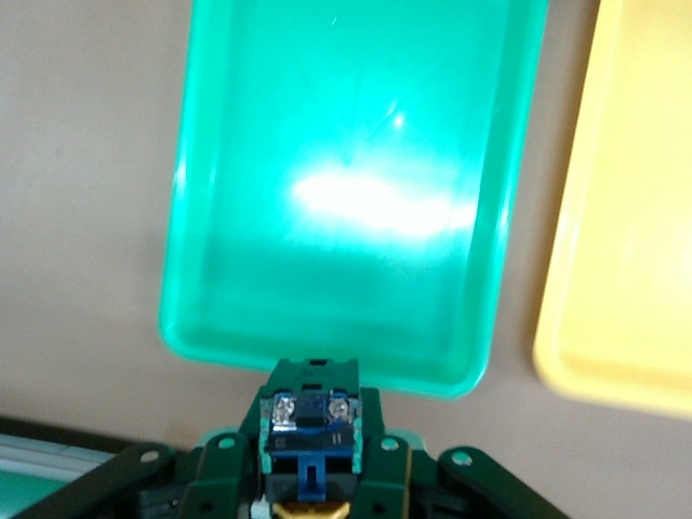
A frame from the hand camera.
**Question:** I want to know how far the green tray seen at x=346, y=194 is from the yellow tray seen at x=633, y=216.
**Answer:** approximately 22.3 cm

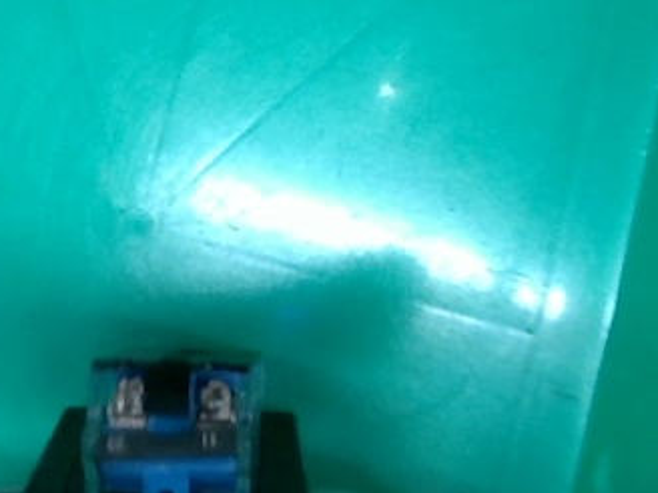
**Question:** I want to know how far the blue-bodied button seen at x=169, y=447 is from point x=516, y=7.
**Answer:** approximately 12.2 cm

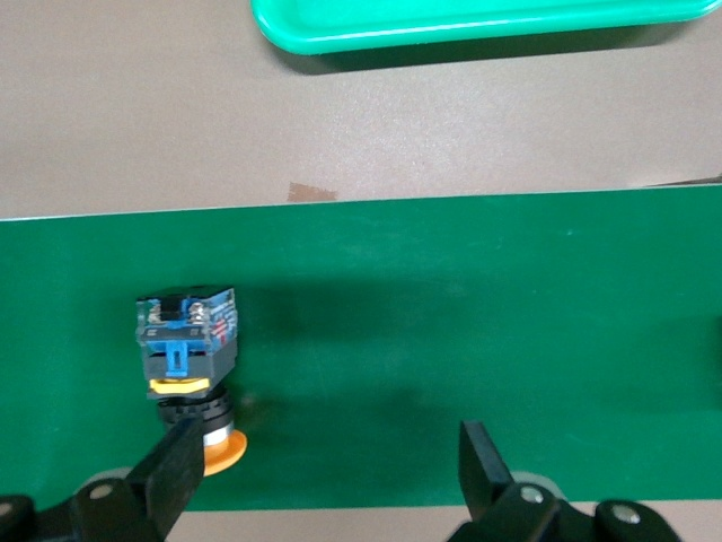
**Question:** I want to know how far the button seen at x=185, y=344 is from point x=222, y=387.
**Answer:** approximately 3.6 cm

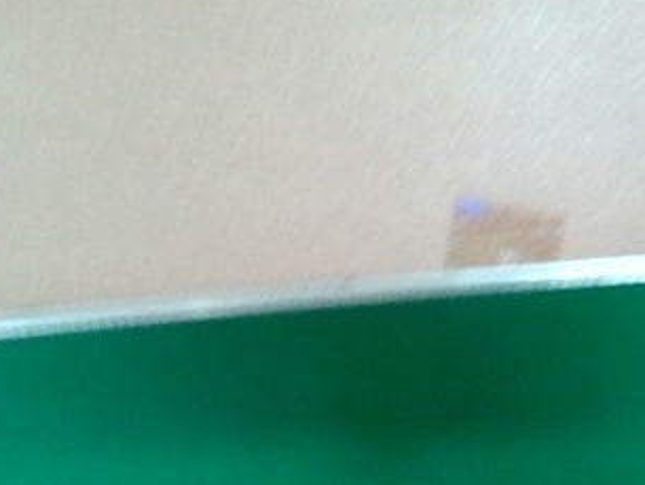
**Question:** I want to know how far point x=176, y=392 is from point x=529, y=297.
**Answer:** approximately 6.6 cm

